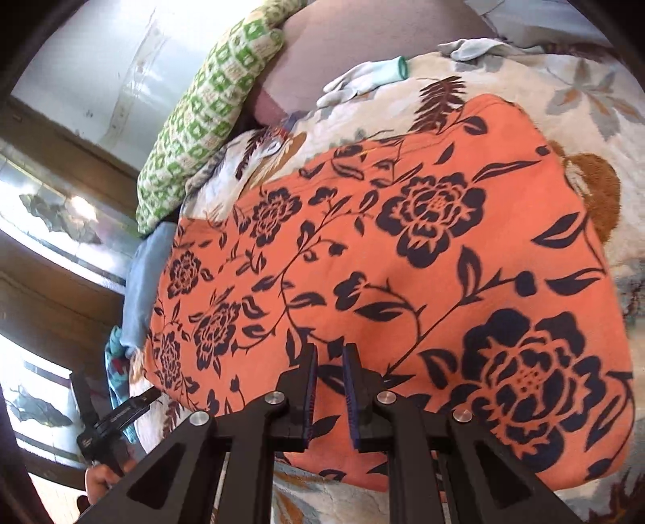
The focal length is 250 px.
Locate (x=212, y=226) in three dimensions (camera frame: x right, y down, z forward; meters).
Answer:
(-0.176, -0.087, 0.346)

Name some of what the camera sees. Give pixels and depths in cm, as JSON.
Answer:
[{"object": "garment", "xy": [403, 262], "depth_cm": 14.4}, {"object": "pale glove", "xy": [363, 79], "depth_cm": 30.1}]

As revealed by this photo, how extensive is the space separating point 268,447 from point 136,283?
663mm

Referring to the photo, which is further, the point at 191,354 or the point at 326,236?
the point at 191,354

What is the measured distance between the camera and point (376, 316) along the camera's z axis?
0.458ft

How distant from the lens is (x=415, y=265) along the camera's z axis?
138 mm

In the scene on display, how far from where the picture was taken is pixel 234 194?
0.425 meters

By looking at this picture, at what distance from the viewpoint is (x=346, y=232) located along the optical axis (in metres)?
0.185

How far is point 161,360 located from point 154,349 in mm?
33

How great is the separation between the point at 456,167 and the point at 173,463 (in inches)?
8.55

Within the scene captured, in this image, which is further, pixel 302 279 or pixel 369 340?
pixel 302 279

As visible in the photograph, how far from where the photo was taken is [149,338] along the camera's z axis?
30.2 centimetres

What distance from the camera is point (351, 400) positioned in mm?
78

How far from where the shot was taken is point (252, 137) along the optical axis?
0.462m

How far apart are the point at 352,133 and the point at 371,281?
229 mm

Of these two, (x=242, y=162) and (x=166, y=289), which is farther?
(x=242, y=162)

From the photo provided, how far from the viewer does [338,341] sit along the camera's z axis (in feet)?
0.478

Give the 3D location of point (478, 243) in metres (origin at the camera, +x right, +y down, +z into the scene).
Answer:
(0.080, -0.021, 0.112)
